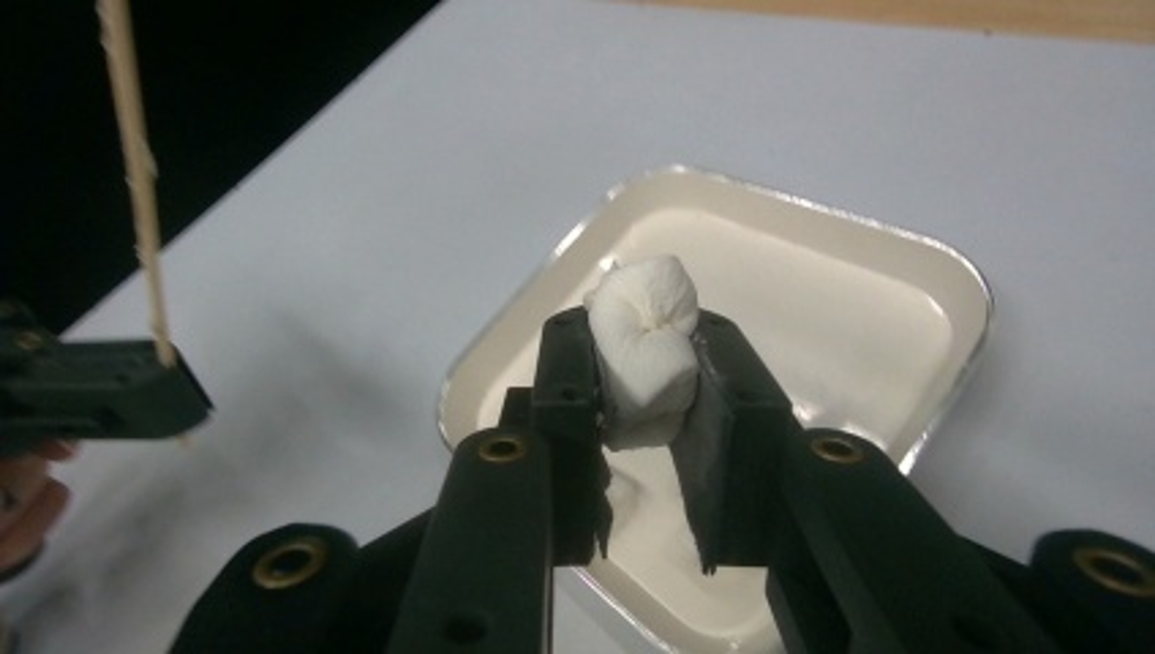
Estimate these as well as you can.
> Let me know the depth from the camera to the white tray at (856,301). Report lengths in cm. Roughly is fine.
approximately 21 cm
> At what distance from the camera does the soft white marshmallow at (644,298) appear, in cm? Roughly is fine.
approximately 10 cm
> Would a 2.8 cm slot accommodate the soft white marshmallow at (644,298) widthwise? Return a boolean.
true
